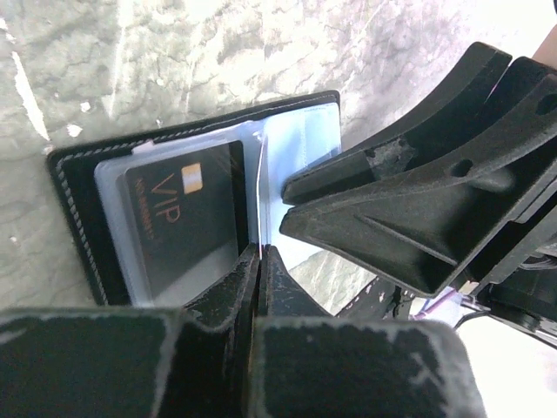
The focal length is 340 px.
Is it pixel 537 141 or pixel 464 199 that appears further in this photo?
pixel 464 199

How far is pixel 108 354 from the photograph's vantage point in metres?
0.03

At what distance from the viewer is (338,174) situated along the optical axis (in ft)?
0.58

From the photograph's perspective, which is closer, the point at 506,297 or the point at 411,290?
the point at 411,290

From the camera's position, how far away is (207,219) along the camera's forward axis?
0.16 metres

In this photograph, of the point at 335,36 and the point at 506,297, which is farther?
the point at 506,297

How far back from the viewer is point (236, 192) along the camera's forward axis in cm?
16.5

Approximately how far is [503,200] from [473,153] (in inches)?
0.91

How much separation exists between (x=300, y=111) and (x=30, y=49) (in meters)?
0.12

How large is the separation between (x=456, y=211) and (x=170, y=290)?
0.435 feet

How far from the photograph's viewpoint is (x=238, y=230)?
0.568ft

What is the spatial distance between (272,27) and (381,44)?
0.10 metres

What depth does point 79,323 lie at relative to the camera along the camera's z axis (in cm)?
3.2

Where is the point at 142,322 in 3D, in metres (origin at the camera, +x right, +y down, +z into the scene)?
(-0.013, 0.011, 0.033)

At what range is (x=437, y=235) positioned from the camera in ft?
0.51

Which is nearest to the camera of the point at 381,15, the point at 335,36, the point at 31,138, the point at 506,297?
the point at 31,138

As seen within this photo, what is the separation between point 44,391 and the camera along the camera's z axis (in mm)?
28

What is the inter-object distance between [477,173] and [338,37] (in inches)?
4.67

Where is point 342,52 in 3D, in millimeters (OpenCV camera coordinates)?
(39, -95, 203)

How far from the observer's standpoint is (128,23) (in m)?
0.12

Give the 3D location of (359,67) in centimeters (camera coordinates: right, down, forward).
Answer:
(5.3, -9.3, 21.9)

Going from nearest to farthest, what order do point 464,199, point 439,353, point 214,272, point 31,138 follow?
point 439,353, point 31,138, point 464,199, point 214,272

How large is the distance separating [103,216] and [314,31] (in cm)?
14.1
